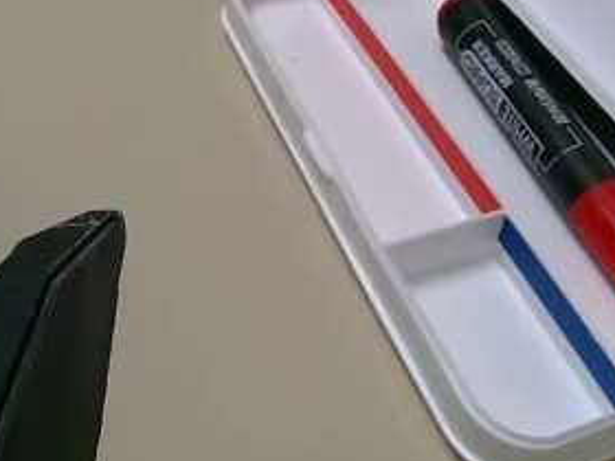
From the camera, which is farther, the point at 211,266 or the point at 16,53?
the point at 16,53

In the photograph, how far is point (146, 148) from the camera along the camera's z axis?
0.823ft

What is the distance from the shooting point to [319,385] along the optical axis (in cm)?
20.0

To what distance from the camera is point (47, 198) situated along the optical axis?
23.7 centimetres

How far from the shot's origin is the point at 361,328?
21.1 centimetres

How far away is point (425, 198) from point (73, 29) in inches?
5.37

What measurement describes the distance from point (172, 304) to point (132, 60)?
0.100m

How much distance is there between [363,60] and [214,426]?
133 mm

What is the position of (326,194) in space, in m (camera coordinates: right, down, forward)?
(0.005, -0.010, 0.233)

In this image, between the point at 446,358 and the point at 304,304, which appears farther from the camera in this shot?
the point at 304,304

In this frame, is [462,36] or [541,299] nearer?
[541,299]

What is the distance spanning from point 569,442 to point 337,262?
73mm

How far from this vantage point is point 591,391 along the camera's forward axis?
0.644 feet

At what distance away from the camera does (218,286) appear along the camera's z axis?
21.8 centimetres

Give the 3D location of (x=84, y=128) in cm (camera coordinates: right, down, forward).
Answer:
(-6.6, -3.0, 25.6)

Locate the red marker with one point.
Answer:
(543,139)

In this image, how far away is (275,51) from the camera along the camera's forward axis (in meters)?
0.277

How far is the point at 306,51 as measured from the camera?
27.8 centimetres
